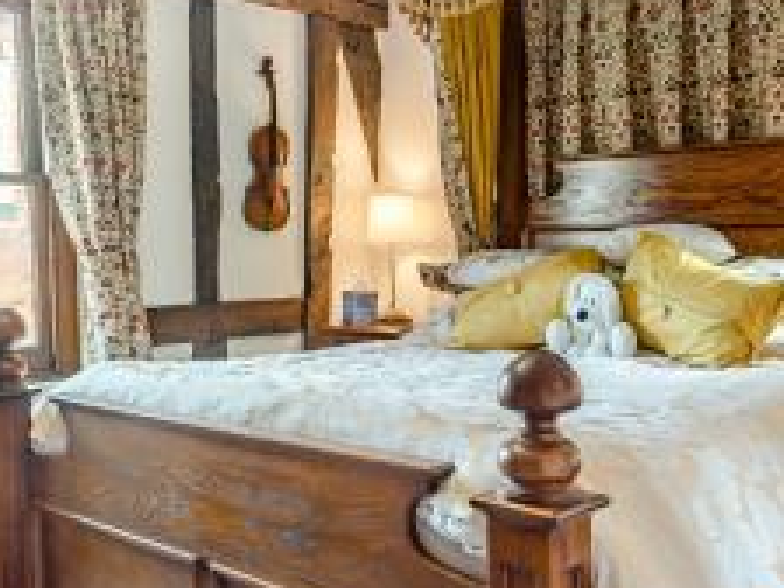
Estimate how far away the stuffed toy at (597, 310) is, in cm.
287.5
